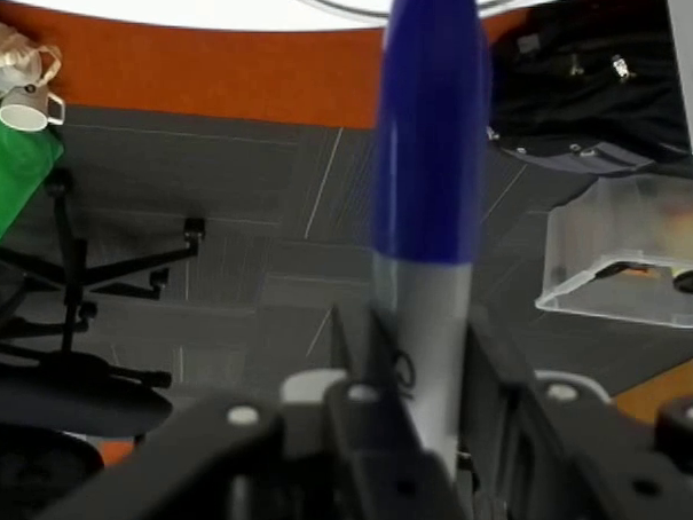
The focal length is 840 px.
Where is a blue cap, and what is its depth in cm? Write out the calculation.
Location: (436, 60)
Edges: (378, 111), (488, 117)
Size in the image = sqrt((488 - 378)^2 + (117 - 111)^2) = 110 px
Real size ≈ 1.8 cm
Depth = focal length * real size / size in the image = 840 * 1.8 / 110 = 13.7 cm
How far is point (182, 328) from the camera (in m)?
3.354
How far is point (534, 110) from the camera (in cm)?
153.4
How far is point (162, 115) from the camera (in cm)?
185.1
